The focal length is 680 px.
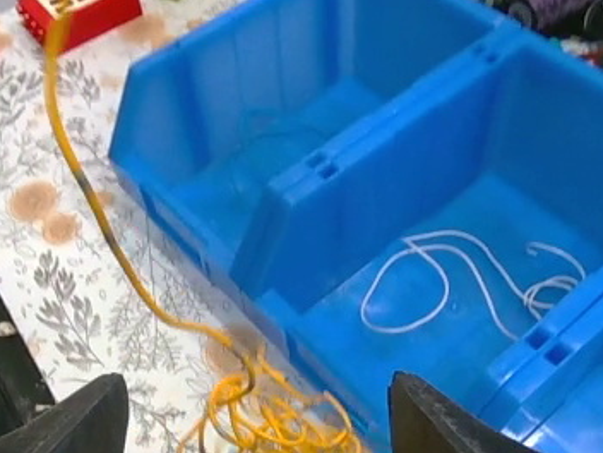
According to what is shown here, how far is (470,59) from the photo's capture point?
1.408 feet

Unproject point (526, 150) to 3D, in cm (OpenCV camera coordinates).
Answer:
(15.3, -5.1, 47.7)

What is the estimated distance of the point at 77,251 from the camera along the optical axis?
0.49 meters

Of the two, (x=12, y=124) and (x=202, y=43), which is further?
(x=12, y=124)

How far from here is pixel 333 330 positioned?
439 mm

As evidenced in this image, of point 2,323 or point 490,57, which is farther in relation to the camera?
point 2,323

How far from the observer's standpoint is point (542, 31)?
0.58m

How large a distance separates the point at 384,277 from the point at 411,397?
1.109 feet

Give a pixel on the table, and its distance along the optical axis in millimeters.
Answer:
(83, 304), 462 millimeters

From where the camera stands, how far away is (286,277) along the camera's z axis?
40.4 cm

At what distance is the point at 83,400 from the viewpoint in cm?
11.7

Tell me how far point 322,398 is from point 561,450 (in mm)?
141

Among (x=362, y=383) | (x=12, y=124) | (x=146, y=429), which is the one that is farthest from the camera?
(x=12, y=124)

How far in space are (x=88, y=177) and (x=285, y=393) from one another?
0.817 feet

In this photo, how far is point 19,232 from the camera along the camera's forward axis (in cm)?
50.6

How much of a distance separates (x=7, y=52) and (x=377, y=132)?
16.76 inches

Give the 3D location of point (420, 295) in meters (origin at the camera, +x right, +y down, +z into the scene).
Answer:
(0.079, 0.047, 0.453)

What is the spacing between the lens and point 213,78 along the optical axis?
0.48 metres

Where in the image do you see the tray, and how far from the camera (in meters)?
(228, 143), 0.532 meters
